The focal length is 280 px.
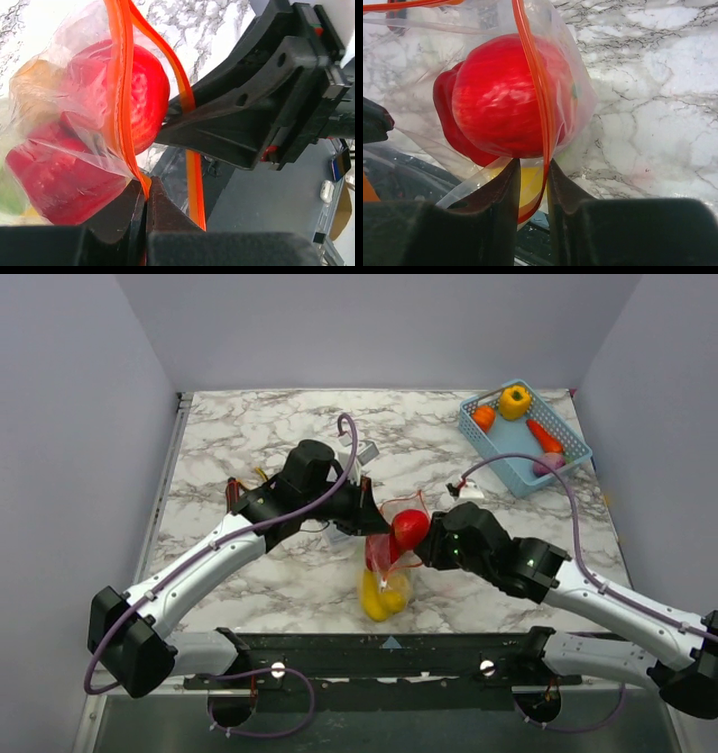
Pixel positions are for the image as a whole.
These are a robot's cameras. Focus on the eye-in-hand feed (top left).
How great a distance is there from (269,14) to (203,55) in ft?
1.180

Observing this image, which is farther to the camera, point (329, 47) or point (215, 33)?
point (215, 33)

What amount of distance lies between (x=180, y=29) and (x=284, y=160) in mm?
365

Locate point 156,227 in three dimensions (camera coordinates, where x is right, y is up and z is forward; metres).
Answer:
(-0.006, -0.026, 0.077)

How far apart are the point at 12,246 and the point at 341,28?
0.169 metres

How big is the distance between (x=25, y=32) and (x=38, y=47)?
0.020m

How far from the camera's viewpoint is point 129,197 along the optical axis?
104mm

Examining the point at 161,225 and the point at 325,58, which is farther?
the point at 325,58

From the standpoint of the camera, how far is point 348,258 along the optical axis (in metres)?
2.089

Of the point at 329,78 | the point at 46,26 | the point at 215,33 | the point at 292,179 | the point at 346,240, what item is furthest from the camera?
the point at 346,240

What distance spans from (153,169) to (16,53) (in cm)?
23.9

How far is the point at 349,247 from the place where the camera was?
214.1 centimetres

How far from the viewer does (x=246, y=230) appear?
569 mm

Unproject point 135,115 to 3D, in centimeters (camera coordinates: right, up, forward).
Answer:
(-2.5, 1.1, 16.6)

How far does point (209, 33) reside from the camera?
0.544 metres

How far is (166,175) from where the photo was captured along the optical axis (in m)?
0.446

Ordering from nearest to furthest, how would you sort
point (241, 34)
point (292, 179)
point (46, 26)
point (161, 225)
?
1. point (161, 225)
2. point (46, 26)
3. point (241, 34)
4. point (292, 179)

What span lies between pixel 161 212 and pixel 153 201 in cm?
1.1

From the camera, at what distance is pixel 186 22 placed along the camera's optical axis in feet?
1.657

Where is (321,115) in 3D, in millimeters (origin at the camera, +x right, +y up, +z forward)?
(80, 9, 160)

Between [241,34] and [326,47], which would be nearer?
[326,47]

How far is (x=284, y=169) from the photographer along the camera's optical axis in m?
0.685

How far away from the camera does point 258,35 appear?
18.2cm
